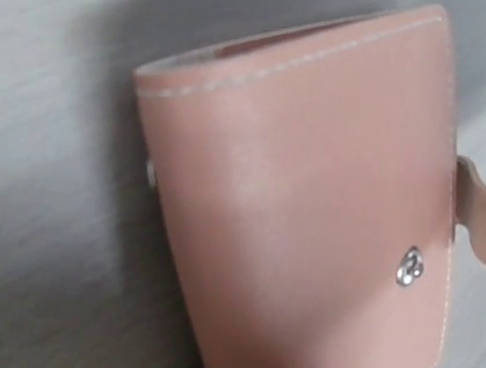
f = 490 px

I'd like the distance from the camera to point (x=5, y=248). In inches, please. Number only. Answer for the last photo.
2.5
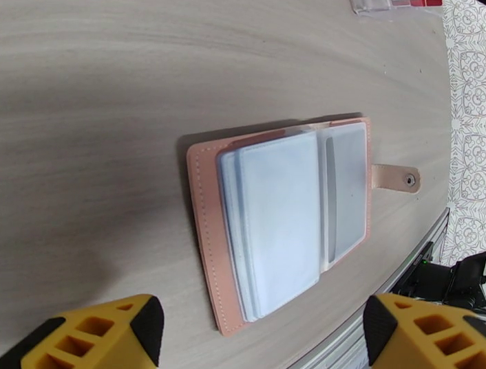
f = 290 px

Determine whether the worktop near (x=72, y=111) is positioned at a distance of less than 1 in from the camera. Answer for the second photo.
No.
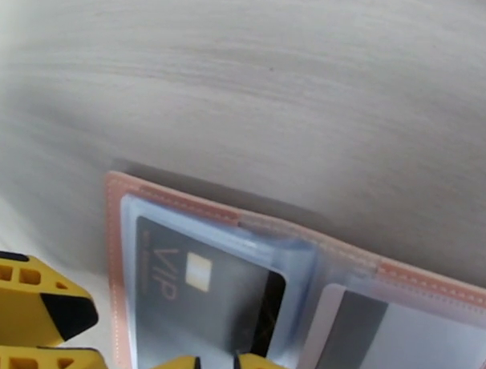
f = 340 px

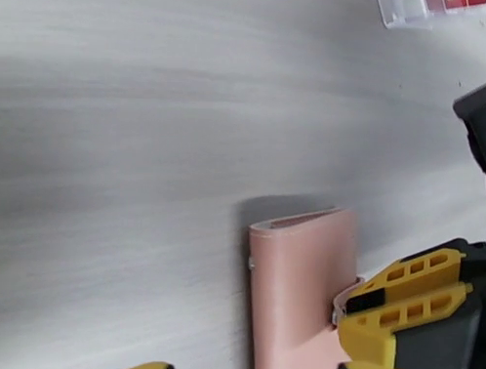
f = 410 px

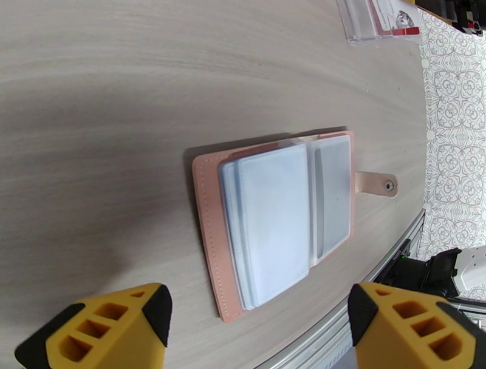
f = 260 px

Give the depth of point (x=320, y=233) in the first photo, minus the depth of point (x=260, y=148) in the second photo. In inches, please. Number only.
-2.2
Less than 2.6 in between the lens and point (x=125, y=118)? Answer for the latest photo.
No.
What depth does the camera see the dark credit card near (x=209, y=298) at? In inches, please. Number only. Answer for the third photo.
4.0
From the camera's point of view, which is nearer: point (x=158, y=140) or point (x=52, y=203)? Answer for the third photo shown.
point (x=158, y=140)
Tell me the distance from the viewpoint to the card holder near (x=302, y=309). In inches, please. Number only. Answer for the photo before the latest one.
7.3
